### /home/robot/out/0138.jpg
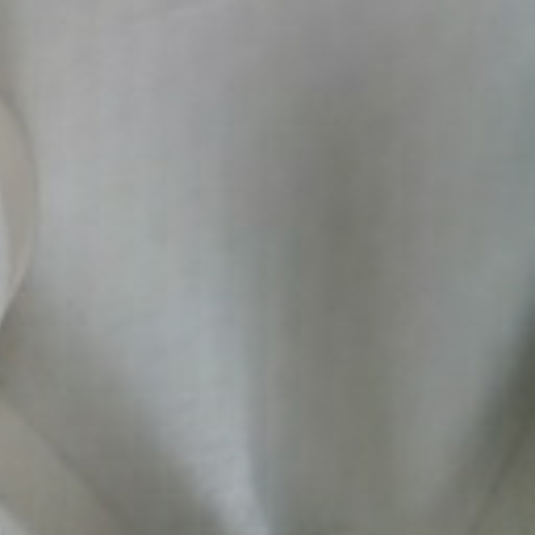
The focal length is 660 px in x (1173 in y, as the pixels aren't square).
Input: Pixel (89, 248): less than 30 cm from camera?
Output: Yes.
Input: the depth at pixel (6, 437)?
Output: 15.3 cm.
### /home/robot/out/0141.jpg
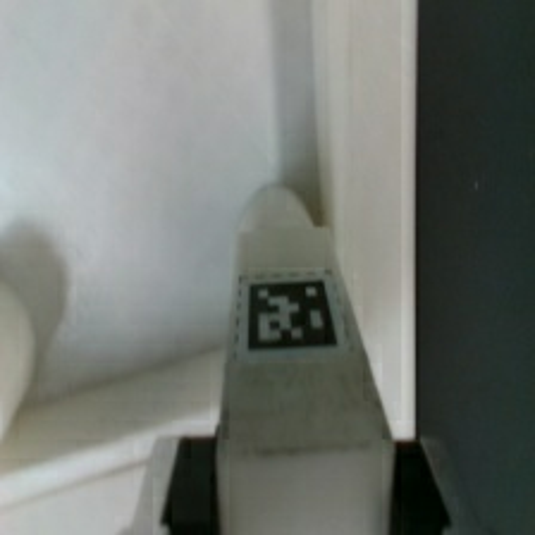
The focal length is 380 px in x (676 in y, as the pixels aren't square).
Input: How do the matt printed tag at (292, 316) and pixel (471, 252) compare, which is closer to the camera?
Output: The matt printed tag at (292, 316).
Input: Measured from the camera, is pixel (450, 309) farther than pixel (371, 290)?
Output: Yes.
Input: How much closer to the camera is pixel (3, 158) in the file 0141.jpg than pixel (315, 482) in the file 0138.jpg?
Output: 3.8 cm.
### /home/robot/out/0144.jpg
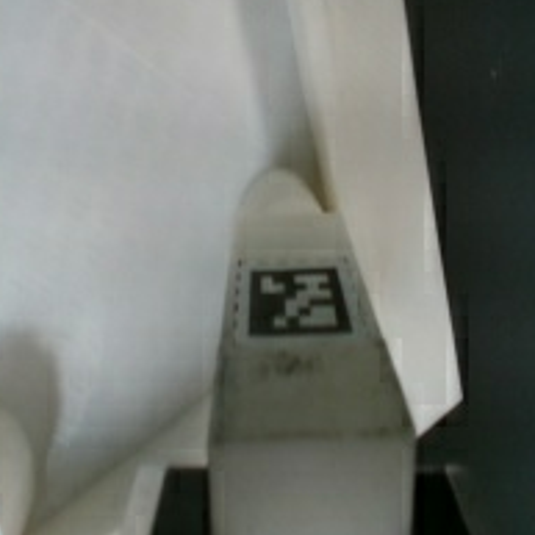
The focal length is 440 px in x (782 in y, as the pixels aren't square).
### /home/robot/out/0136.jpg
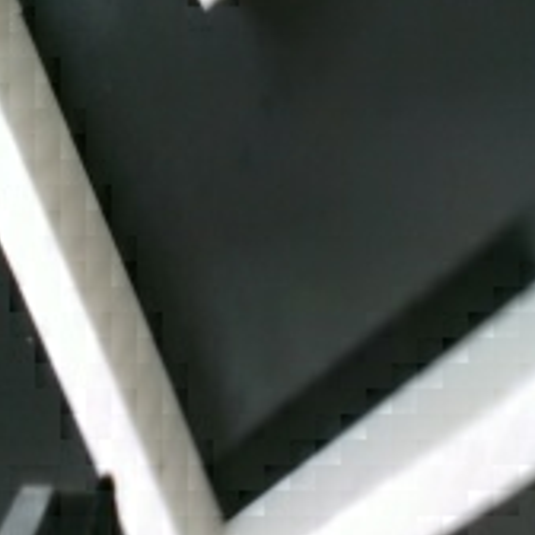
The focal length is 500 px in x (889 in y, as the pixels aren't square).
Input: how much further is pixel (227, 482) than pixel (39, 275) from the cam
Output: 4.1 cm.
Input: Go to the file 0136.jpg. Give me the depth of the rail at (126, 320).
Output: 20.9 cm.
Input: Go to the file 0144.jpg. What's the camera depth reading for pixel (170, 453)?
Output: 15.7 cm.
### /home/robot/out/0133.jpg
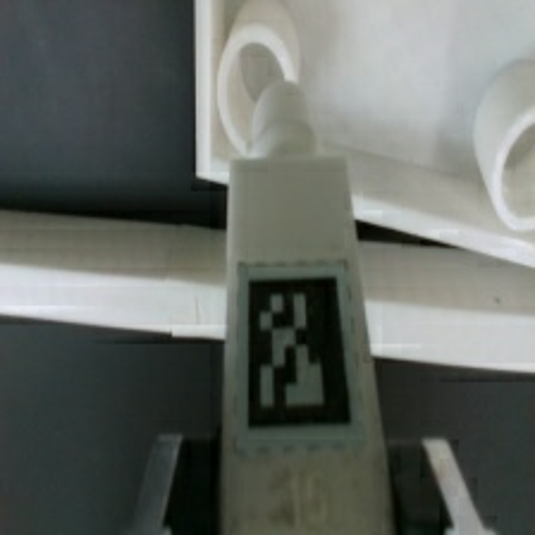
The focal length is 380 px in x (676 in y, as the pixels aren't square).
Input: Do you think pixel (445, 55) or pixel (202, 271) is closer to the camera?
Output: Pixel (445, 55).
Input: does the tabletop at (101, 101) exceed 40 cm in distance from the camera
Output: No.
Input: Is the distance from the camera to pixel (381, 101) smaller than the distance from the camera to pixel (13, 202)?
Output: Yes.
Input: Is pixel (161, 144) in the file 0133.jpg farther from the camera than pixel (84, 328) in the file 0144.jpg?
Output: Yes.
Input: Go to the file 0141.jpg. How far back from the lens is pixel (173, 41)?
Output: 13.3 cm.
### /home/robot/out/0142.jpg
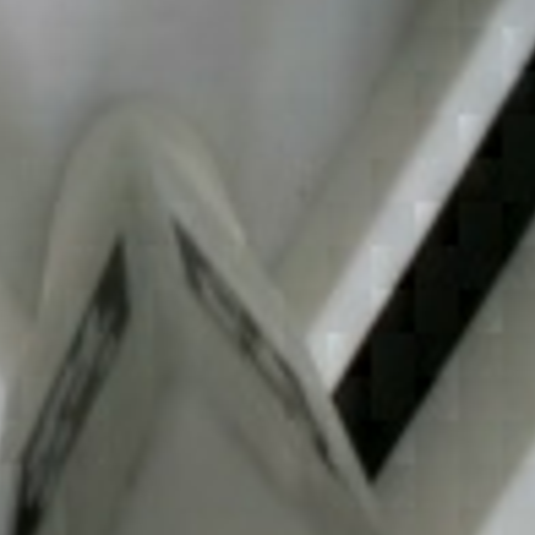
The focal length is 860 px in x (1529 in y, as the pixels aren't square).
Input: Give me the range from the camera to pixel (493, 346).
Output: 15.1 cm.
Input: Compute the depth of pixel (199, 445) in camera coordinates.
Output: 6.3 cm.
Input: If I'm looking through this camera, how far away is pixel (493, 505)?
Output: 14.1 cm.
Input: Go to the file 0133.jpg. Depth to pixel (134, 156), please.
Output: 20.6 cm.
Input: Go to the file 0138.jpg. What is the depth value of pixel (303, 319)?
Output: 16.6 cm.
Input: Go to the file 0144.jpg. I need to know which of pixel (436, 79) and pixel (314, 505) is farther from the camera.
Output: Pixel (436, 79).
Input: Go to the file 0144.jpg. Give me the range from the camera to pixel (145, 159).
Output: 14.5 cm.
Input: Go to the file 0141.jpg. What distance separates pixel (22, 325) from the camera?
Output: 14.6 cm.
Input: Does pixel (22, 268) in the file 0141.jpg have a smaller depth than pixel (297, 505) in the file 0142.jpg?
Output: No.
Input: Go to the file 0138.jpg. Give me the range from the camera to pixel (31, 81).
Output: 15.0 cm.
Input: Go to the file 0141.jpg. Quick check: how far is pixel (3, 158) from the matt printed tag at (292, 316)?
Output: 11.5 cm.
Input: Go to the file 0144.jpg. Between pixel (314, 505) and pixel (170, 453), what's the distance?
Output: 10.2 cm.
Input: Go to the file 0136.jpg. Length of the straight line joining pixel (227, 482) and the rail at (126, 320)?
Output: 6.2 cm.
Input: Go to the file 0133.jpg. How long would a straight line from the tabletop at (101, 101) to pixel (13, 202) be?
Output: 7.6 cm.
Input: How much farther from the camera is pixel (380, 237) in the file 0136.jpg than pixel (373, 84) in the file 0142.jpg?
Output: 4.0 cm.
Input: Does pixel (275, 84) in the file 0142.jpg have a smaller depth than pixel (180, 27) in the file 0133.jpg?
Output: Yes.
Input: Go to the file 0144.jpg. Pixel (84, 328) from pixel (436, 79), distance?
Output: 13.2 cm.
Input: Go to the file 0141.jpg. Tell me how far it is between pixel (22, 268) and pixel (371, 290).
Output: 13.0 cm.
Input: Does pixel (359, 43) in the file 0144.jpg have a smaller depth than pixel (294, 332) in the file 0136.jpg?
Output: Yes.
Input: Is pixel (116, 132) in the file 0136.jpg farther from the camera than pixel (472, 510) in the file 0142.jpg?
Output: Yes.
